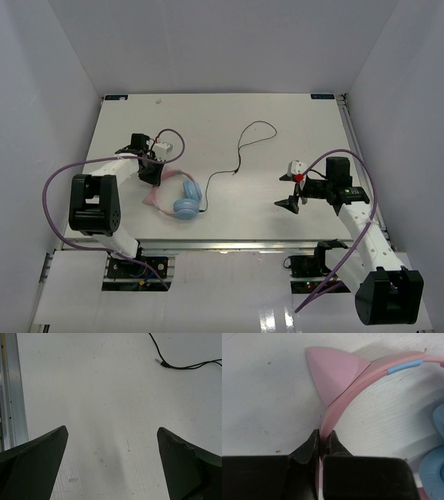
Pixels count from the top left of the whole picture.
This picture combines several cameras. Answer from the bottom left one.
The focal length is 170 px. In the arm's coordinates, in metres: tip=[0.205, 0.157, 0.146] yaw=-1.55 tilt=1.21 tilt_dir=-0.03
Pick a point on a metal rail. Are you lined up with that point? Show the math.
Metal rail: at (9, 385)
Spot straight below the gripper: (103, 447)
Error right in the image ≈ -0.169 m
Error up in the image ≈ 0.103 m
Image right, in the arm's axes = (cos(yaw), sin(yaw)) = (cos(-1.55), sin(-1.55)) = (0.021, -1.000)
Image up, in the arm's axes = (-sin(yaw), cos(yaw)) = (1.000, 0.021)
Move = error right × image right + error up × image up = -0.169 × (0.021, -1.000) + 0.103 × (1.000, 0.021) = (0.099, 0.171) m
New position = tip + move = (0.205, 0.157) + (0.099, 0.171) = (0.304, 0.328) m
Distance to move = √(0.099² + 0.171²) = 0.198 m
Lined up (within 0.02 m)? 0.198 ≥ 0.02, so no
